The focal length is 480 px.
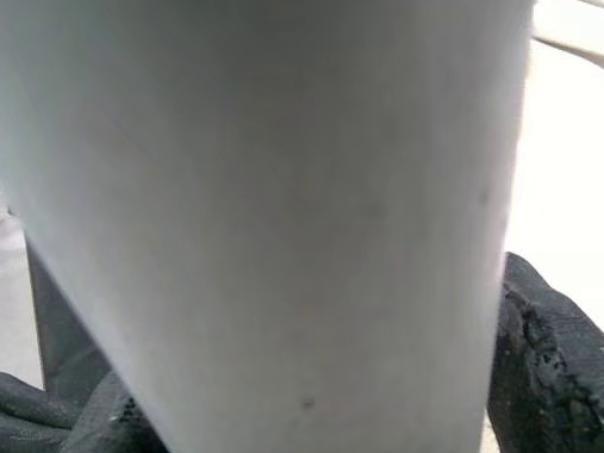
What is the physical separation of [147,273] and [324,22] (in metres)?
0.030

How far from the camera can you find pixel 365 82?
0.039 m

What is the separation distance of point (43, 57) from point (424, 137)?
33mm

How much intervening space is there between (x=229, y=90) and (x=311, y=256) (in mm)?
17

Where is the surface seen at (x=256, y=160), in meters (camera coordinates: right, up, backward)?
(-0.004, 0.006, -0.042)

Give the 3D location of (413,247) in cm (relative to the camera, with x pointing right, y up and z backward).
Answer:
(1.1, -0.2, -4.8)

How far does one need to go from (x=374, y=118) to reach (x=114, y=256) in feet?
0.097

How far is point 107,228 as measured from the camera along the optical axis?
0.048 metres

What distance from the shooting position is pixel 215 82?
1.53 inches

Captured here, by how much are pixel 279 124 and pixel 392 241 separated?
16mm

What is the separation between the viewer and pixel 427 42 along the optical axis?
0.128ft

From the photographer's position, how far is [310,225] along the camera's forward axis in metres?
0.045

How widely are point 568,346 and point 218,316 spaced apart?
0.145 ft

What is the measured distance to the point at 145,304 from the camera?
0.053 metres

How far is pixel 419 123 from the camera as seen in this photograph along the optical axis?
4.2 cm

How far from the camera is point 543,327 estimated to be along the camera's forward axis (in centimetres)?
6.4

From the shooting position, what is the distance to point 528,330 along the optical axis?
0.065 m

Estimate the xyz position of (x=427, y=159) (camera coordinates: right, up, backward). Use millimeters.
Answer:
(11, 6, -44)
